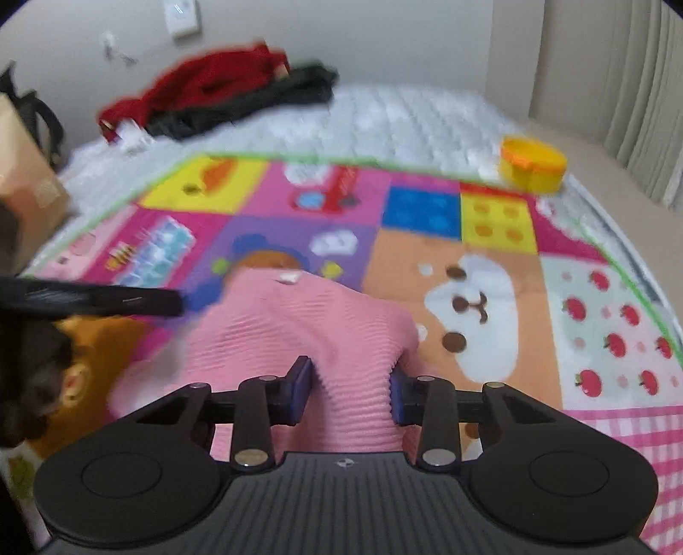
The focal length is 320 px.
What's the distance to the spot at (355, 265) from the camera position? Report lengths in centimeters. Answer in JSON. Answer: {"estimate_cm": 33.0}
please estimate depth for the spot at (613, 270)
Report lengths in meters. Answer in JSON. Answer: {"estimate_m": 0.301}
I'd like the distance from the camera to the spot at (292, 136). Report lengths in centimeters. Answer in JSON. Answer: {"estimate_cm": 61.1}
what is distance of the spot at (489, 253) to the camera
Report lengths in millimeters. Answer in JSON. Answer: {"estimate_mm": 337}
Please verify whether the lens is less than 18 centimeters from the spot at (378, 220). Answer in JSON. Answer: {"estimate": false}
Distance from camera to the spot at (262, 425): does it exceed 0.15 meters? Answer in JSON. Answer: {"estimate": false}
